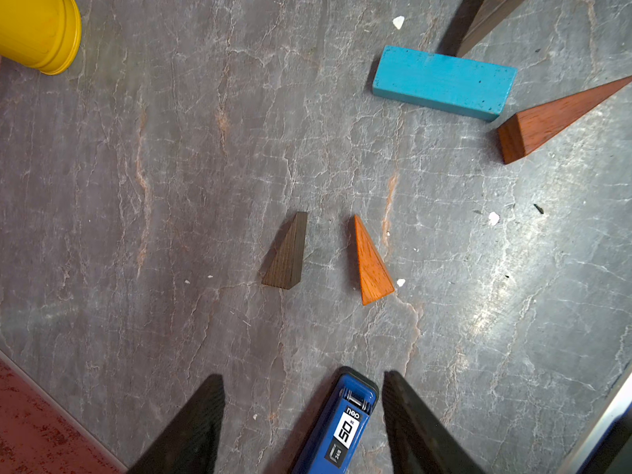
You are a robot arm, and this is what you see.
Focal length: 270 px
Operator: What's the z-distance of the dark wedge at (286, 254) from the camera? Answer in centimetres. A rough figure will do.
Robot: 21 cm.
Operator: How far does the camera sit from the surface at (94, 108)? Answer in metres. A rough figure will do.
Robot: 0.29 m.
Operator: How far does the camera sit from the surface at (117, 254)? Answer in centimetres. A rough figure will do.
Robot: 30 cm.
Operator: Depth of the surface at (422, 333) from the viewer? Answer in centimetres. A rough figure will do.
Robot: 22 cm.
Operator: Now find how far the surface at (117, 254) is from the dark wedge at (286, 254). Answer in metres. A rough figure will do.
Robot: 0.22 m.
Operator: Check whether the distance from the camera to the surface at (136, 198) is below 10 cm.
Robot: Nope.
